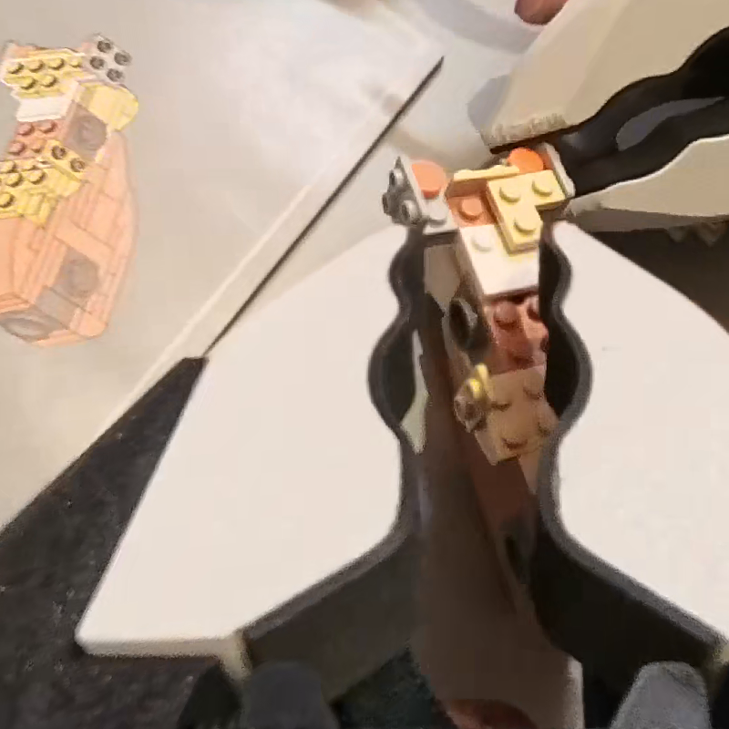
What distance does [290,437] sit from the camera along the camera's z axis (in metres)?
0.086

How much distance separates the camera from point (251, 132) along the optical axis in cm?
18.4

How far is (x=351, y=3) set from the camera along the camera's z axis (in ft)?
0.655

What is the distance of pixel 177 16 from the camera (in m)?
0.188

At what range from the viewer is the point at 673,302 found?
9.8 centimetres

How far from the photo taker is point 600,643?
71 mm

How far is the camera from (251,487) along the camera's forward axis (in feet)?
0.264

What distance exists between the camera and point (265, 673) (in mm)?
64

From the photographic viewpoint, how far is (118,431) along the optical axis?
90 mm
